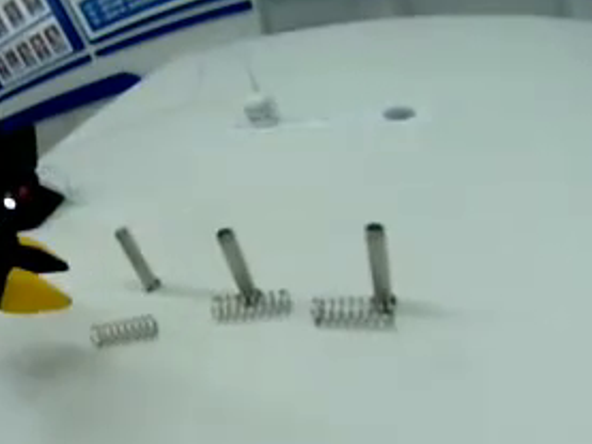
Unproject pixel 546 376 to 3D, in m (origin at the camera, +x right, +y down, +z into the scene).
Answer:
(0.142, 0.072, 0.208)

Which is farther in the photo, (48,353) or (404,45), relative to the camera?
(404,45)

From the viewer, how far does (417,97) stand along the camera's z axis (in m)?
0.538

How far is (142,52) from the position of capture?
253.2 centimetres

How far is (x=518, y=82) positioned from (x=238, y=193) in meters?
0.408

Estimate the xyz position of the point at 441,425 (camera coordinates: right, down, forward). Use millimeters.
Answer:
(78, 95, 201)

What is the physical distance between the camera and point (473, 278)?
0.913 feet

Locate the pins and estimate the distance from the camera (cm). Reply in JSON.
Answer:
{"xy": [234, 263], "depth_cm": 28.6}

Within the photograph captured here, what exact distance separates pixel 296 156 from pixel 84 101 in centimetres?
296.2

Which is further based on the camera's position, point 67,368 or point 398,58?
point 398,58

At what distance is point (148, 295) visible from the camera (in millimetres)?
337

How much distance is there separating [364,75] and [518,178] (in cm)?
34.7

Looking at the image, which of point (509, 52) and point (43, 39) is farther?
point (43, 39)

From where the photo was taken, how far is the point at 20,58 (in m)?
2.775

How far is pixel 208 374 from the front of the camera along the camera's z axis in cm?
25.8

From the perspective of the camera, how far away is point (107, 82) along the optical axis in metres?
2.752

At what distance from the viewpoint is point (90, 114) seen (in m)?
2.976

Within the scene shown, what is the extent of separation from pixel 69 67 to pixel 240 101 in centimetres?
267.1
